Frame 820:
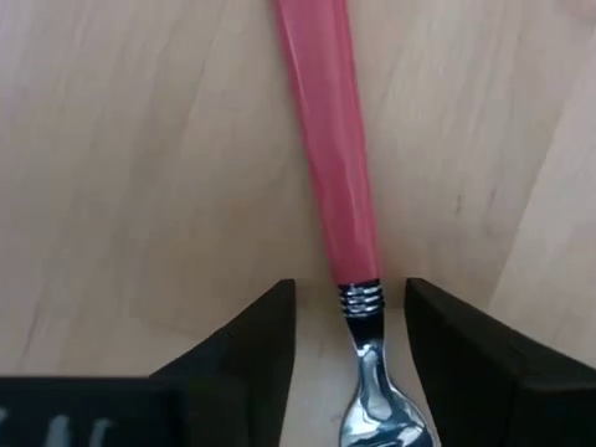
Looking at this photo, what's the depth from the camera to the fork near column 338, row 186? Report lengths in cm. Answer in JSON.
{"value_cm": 9.8}
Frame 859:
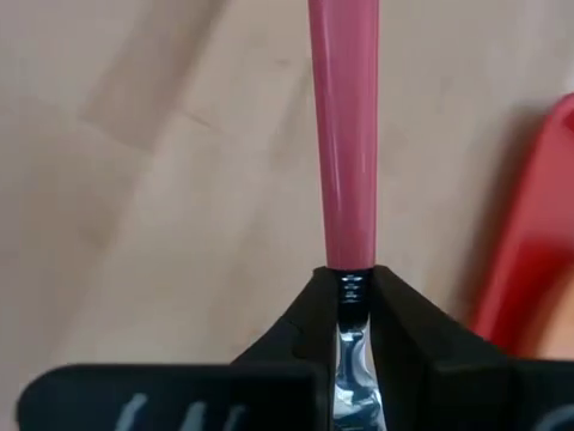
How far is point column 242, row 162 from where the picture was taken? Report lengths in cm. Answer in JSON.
{"value_cm": 16.8}
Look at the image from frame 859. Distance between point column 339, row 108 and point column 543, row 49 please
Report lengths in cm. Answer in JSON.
{"value_cm": 25.2}
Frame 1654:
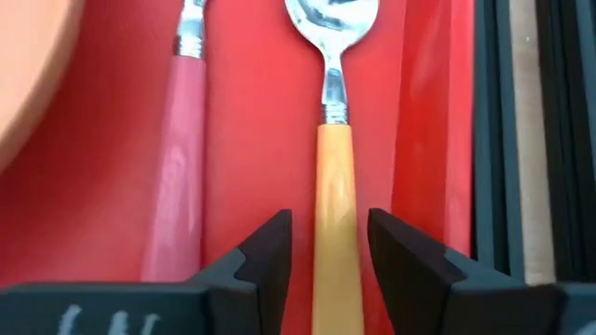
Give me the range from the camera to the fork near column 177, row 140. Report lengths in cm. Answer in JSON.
{"value_cm": 10.0}
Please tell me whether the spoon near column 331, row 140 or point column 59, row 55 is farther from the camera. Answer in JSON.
{"value": "spoon near column 331, row 140"}
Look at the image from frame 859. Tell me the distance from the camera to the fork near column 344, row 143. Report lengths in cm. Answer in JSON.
{"value_cm": 9.8}
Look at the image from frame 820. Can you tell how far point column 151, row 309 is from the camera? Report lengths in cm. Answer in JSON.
{"value_cm": 11.0}
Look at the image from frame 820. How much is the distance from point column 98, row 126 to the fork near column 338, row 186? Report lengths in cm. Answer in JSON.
{"value_cm": 6.5}
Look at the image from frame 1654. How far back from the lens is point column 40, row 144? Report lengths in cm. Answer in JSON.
{"value_cm": 10.1}
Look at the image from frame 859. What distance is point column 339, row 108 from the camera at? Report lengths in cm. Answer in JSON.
{"value_cm": 9.9}
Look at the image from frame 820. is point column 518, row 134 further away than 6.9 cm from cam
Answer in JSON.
{"value": true}
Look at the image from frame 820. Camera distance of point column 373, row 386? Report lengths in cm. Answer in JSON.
{"value_cm": 10.6}
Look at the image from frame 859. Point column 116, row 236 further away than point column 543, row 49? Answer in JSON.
{"value": false}
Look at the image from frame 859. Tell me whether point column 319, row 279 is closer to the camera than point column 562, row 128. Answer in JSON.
{"value": true}
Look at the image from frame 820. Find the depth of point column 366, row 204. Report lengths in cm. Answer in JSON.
{"value_cm": 9.9}
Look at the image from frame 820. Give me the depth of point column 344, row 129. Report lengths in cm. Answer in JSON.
{"value_cm": 9.7}
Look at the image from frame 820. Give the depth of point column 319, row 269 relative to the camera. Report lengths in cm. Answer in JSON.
{"value_cm": 10.7}
